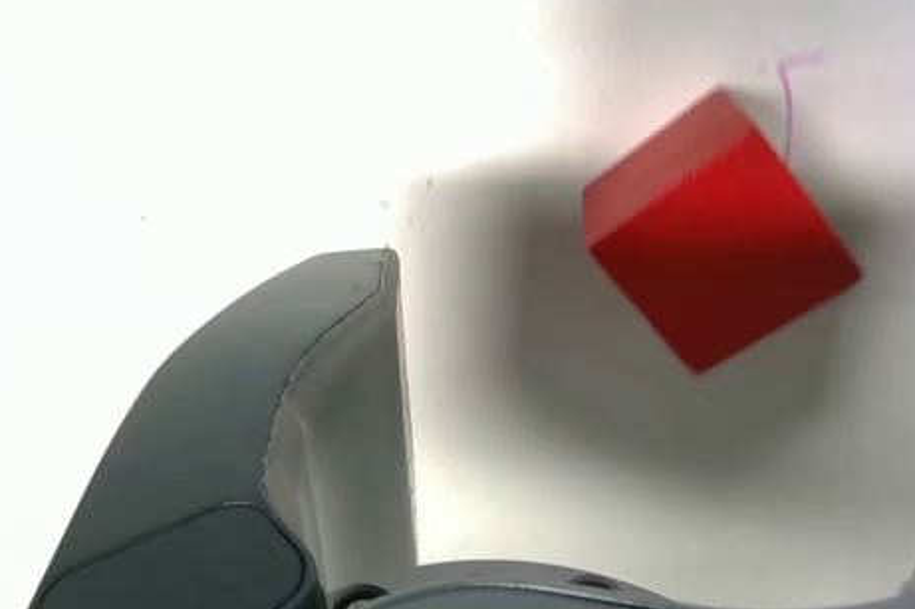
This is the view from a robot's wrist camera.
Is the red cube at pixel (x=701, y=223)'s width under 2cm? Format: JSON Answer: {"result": false}
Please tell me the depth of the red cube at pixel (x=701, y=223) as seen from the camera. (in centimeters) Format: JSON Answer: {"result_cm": 15.5}
